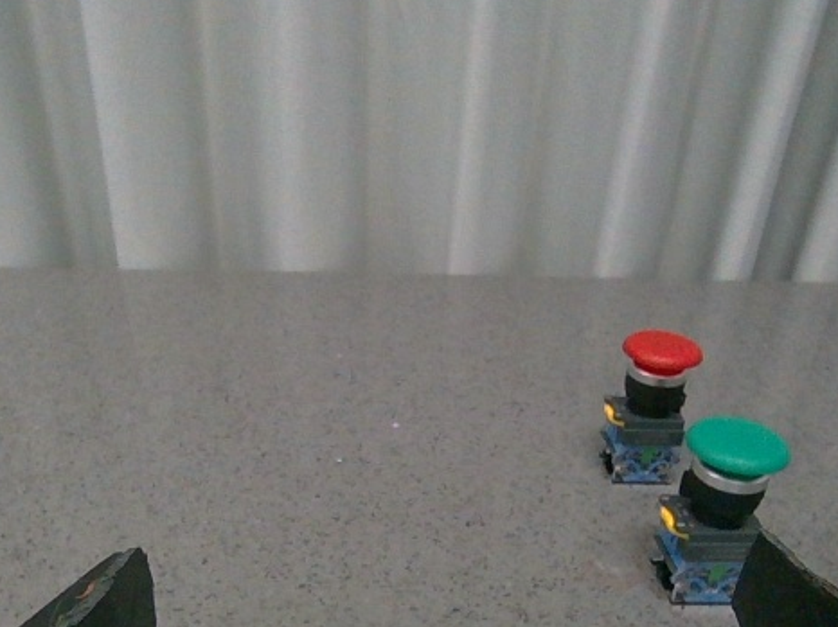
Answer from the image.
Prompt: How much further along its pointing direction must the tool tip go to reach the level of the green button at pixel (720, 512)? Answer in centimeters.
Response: 15.2 cm from the fingertips.

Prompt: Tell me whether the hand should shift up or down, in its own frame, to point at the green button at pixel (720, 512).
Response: Move the gripper down.

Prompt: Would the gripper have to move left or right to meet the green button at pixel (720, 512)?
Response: Confirmed: right.

